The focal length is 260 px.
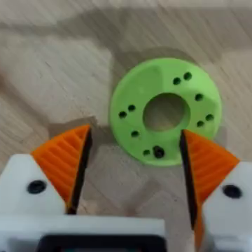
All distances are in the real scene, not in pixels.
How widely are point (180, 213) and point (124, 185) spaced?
0.06 metres

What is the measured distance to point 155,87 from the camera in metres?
0.19

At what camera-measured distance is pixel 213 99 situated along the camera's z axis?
19.7cm

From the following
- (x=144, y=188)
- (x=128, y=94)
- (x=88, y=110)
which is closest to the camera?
(x=128, y=94)

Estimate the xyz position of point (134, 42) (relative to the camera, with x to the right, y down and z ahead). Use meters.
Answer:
(0.007, -0.066, 0.202)

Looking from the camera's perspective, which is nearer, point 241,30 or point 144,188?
point 241,30

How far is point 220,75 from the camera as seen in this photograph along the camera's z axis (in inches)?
8.38

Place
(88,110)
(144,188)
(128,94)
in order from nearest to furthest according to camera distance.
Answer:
(128,94) → (88,110) → (144,188)

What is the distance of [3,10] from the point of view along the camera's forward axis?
0.625ft

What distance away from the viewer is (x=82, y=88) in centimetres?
21.0

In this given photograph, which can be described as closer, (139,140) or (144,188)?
(139,140)

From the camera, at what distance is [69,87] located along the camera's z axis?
0.21 meters

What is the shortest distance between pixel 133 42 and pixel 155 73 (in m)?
0.03

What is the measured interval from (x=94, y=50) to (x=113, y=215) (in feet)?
0.50

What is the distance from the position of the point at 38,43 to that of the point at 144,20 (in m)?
0.08

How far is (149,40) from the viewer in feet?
0.66

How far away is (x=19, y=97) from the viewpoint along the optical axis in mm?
210

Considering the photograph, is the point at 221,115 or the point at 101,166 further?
the point at 101,166

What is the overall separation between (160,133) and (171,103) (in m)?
0.03

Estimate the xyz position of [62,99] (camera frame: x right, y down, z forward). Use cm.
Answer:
(-5.3, -2.2, 21.2)

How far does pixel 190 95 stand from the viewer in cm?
19.5

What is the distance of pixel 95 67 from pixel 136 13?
53mm

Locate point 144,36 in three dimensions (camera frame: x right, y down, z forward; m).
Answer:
(0.014, -0.071, 0.201)
